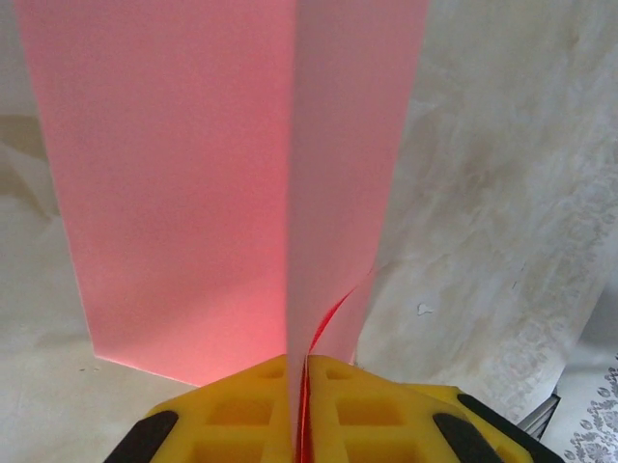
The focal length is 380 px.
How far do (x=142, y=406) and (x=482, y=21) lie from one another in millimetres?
174

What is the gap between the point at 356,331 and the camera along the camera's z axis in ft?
0.535

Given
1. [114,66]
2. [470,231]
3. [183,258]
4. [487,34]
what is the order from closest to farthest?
1. [114,66]
2. [183,258]
3. [487,34]
4. [470,231]

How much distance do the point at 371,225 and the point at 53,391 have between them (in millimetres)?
108

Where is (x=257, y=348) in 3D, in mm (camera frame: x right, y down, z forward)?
(-14, 36, 120)

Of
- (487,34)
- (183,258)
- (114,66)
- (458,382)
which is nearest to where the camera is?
(114,66)

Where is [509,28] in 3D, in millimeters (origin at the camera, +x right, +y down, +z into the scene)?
(83, -83, 151)

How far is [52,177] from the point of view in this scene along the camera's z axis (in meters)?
0.075

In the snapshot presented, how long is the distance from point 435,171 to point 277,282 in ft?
0.278

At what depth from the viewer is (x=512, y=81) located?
168 mm

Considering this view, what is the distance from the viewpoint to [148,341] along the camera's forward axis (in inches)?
3.85

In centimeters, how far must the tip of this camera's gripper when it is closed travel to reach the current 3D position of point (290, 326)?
3.5

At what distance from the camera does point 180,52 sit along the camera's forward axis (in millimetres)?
76

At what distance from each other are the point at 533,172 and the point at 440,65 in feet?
0.392

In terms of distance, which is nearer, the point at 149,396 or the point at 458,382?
the point at 149,396

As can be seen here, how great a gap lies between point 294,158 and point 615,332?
0.641 m

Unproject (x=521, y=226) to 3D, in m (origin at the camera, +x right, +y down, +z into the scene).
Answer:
(0.137, -0.005, 0.236)

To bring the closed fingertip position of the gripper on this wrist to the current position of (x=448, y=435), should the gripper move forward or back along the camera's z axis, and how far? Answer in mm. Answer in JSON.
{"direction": "back", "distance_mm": 37}

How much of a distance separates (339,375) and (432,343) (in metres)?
0.157

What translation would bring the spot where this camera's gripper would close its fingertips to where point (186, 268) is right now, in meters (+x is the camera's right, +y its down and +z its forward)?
(-0.030, -0.026, 0.002)

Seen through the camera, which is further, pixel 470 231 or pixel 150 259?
pixel 470 231

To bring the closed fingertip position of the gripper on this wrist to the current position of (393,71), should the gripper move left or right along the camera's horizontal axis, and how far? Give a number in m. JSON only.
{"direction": "right", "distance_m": 0.028}

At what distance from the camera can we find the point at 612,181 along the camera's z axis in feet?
1.069

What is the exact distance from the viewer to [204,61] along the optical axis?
0.262ft

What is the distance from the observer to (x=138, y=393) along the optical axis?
0.350ft

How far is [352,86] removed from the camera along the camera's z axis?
4.34 inches

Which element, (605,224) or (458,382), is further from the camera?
(605,224)
